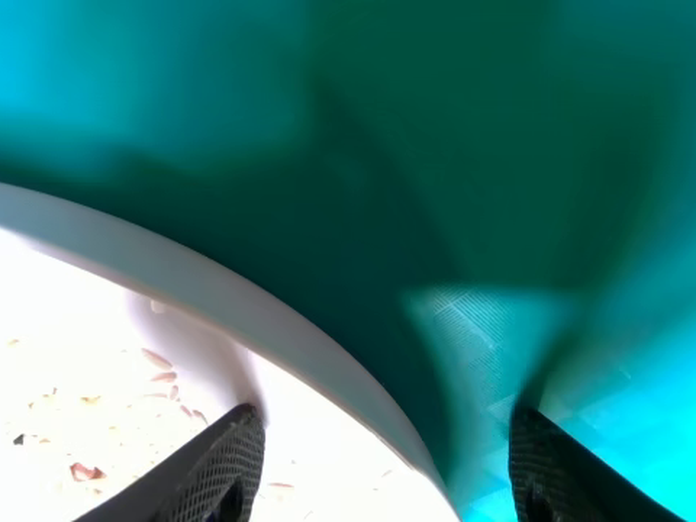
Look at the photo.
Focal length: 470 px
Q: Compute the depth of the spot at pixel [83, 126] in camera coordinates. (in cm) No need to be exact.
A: approx. 7 cm
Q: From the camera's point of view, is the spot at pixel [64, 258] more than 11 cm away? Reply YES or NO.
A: NO
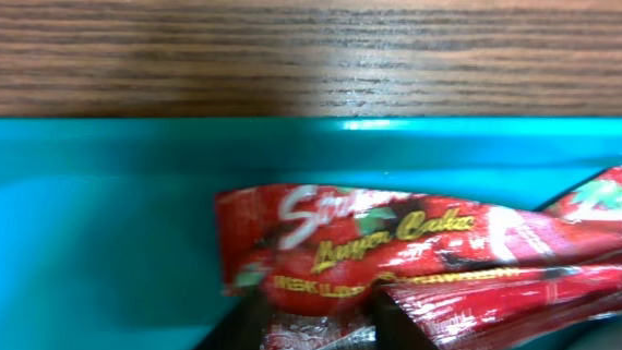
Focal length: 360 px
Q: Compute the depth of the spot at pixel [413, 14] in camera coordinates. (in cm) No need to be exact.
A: approx. 9 cm
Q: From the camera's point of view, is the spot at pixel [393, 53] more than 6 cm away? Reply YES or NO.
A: YES
